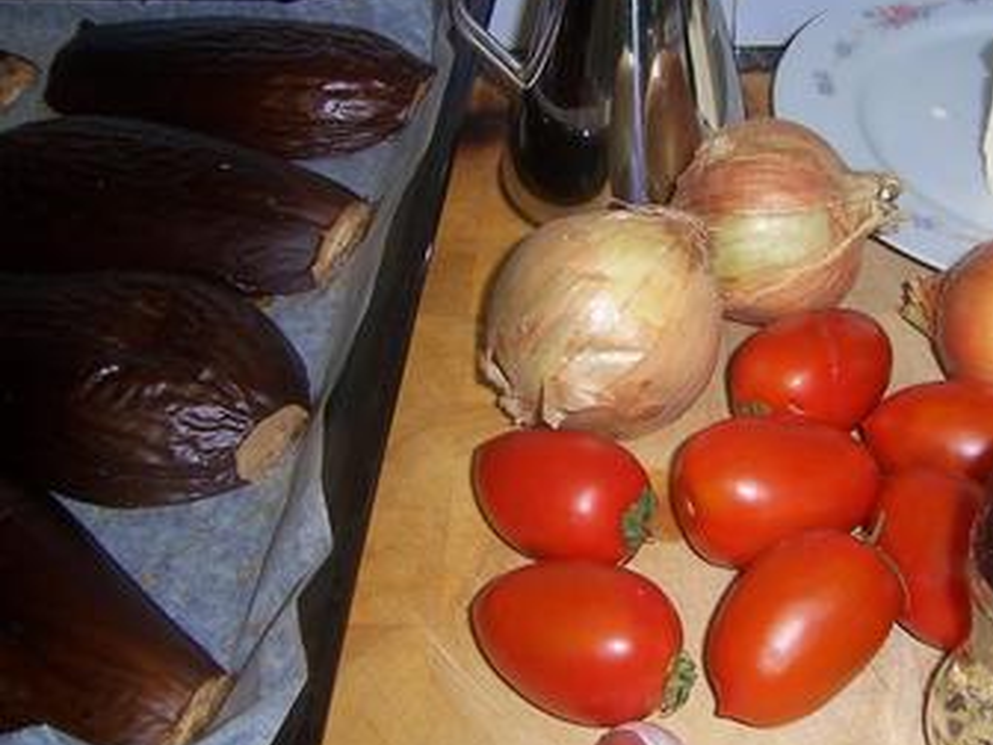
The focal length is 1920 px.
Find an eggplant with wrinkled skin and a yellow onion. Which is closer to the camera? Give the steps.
Eggplant with wrinkled skin: at (243, 81), depth ≈ 76.6 cm
Yellow onion: at (604, 320), depth ≈ 66.7 cm
Comparison: 66.7 < 76.6
Answer: yellow onion
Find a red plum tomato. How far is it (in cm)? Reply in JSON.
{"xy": [583, 640], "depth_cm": 61.0}
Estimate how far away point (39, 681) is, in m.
0.602
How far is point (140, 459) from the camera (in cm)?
66.5
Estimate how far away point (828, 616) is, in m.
0.615
